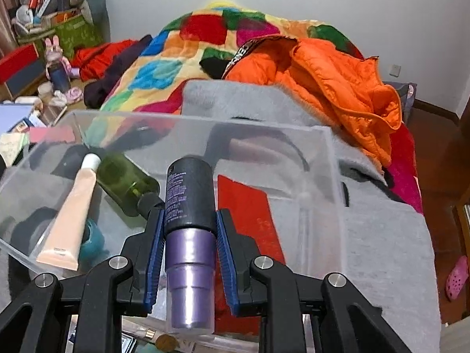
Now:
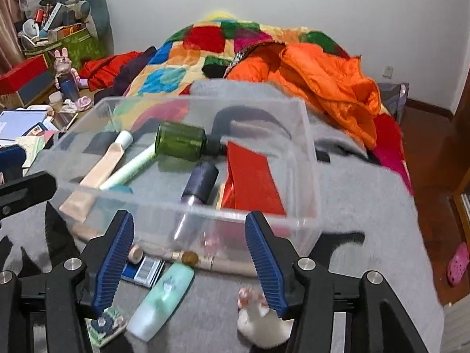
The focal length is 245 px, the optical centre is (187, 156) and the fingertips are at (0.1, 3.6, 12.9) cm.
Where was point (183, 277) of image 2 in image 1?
out of view
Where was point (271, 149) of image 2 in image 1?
[279, 183]
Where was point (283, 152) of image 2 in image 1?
[294, 188]
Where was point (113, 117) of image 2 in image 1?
[84, 132]
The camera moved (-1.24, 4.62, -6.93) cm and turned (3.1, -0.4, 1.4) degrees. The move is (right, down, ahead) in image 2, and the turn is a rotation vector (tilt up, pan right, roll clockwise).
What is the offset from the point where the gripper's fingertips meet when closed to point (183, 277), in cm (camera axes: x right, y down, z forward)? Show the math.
Match in image 1: out of view, so can't triangulate
Depth by eye ~ 17.9 cm
Right of the camera ~ -0.3 cm
Down from the camera ~ 9.7 cm
From the fingertips = (right, down, depth) - fingertips = (-0.3, 9.7, 17.9) - (0.1, 3.6, 12.9) = (-0.4, 6.1, 5.0) cm
Would closing now pinch that exact spot? no
